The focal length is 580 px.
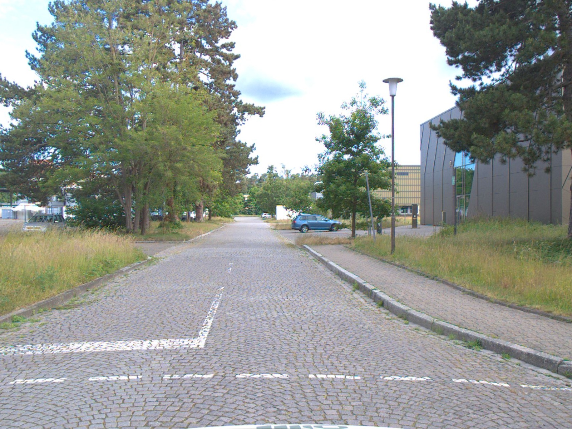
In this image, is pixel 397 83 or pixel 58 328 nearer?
pixel 58 328

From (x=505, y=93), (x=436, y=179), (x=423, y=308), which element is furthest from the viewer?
(x=436, y=179)

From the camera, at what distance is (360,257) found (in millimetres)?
19278

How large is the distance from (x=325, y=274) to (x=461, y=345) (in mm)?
8750

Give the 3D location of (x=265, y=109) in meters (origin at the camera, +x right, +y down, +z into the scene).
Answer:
(-1.67, -8.09, 46.46)

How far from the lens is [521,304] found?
9.26 metres

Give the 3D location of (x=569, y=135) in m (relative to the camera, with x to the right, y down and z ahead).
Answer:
(7.68, -2.04, 15.81)

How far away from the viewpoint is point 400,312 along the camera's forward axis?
9.76 meters

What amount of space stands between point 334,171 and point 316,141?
3476 millimetres

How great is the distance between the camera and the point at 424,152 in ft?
192

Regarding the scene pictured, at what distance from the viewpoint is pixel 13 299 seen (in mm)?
9584

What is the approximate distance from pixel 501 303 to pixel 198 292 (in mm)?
5562

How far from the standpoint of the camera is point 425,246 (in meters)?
17.7

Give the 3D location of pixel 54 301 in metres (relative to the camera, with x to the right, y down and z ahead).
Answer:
(-4.25, 1.53, 10.50)

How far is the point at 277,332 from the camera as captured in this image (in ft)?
24.8

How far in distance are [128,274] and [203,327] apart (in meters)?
8.81

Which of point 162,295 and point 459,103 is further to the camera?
point 459,103

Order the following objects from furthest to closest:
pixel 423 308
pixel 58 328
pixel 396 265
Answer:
pixel 396 265 > pixel 423 308 > pixel 58 328

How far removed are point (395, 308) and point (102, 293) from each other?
628 cm

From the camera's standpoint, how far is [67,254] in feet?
45.2

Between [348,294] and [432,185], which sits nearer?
[348,294]

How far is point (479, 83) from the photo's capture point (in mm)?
22902

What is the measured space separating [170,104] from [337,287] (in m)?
19.9
